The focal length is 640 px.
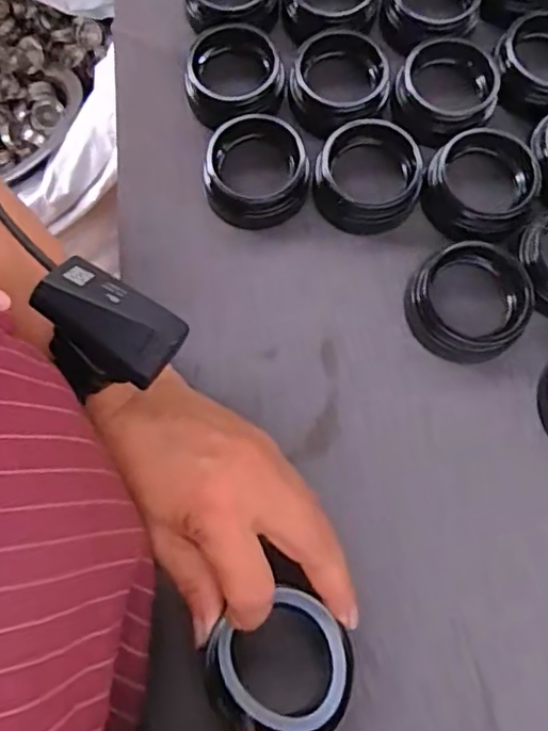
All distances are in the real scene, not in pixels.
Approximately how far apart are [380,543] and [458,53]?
304mm

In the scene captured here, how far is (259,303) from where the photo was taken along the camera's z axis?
39.0cm

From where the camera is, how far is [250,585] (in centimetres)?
30.1

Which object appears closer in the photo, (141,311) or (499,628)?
(141,311)

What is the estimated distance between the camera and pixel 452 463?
377mm

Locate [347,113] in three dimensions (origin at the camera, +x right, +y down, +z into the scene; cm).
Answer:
(4.6, -16.2, 38.3)

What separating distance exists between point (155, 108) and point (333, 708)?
14.27 inches

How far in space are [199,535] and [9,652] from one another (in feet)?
0.306

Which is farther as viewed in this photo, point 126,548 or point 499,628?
point 499,628

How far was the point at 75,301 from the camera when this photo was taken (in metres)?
0.292

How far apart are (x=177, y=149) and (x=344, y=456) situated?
22.9 cm

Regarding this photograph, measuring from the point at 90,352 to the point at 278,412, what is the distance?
12.0 centimetres

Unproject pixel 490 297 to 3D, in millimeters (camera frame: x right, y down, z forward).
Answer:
(128, -45, 382)

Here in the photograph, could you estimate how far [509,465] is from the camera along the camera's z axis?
376mm

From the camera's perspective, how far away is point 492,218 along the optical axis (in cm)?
37.6

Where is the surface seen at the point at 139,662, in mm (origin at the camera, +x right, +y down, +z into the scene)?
(-62, 128, 325)

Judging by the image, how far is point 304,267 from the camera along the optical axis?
1.280 feet

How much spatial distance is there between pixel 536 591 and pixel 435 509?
62mm

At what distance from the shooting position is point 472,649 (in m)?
0.365

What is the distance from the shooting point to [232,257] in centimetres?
39.9
